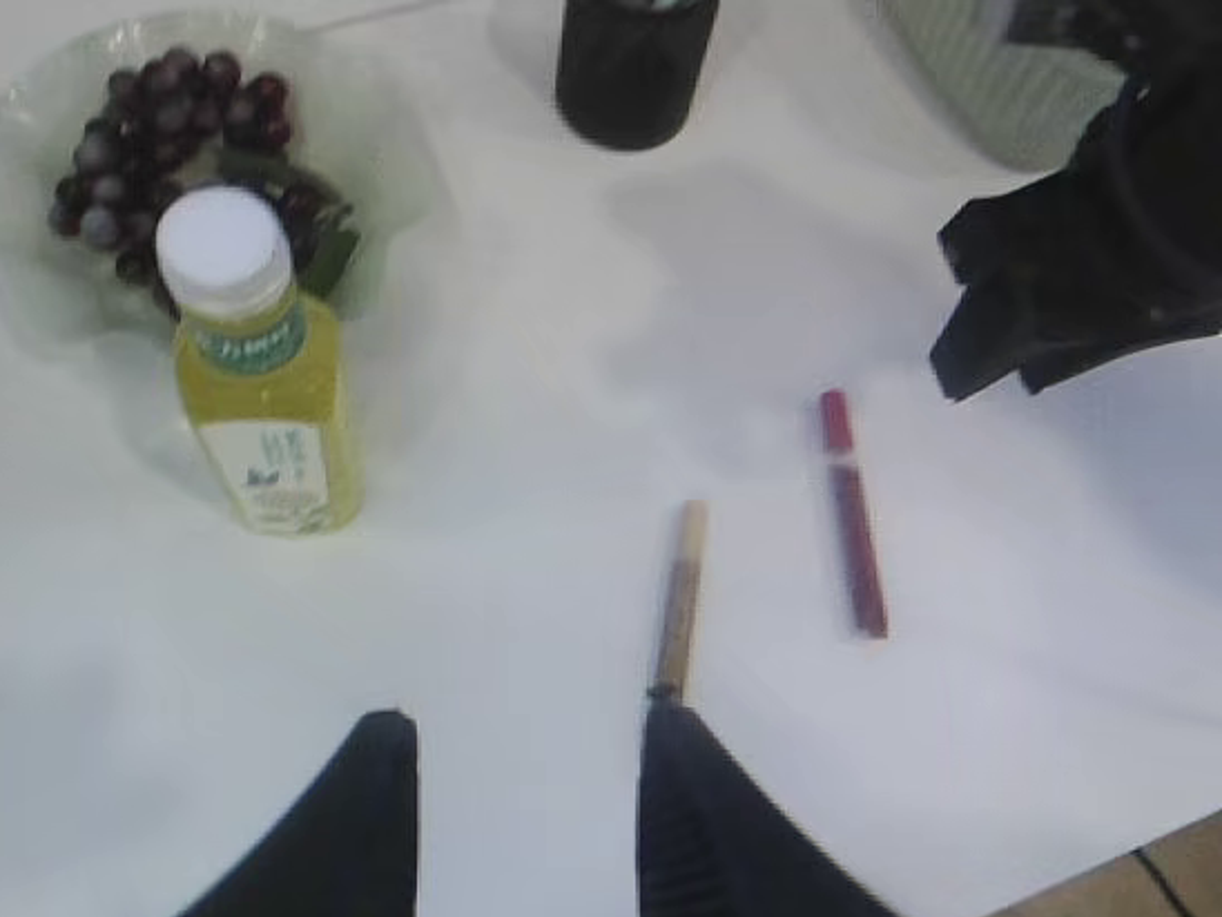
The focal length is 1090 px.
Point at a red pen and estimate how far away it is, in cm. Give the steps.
Location: (848, 489)
Opposite edges: (828, 390), (873, 636)
Size in pixels = sqrt((873 - 828)^2 + (636 - 390)^2) = 250 px
Physical size ≈ 12.8 cm
Distance = focal length * physical size / size in pixels = 1090 * 12.8 / 250 = 55.8 cm
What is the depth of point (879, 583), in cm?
52.6
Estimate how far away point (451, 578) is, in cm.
52.1
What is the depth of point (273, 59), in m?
0.585
